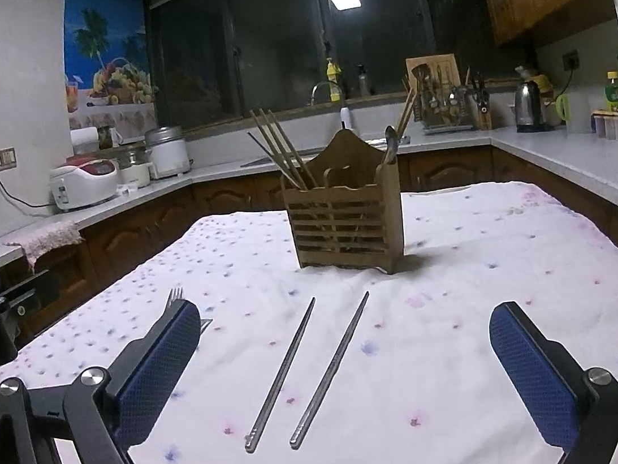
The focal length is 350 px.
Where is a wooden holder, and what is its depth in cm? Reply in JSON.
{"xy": [346, 223], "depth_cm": 45.4}
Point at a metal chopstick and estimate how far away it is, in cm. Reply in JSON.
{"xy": [305, 422], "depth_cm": 21.5}
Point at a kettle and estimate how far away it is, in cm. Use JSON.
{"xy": [528, 103], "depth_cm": 131.7}
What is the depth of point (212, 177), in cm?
163.0
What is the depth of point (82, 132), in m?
1.528
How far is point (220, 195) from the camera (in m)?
1.647
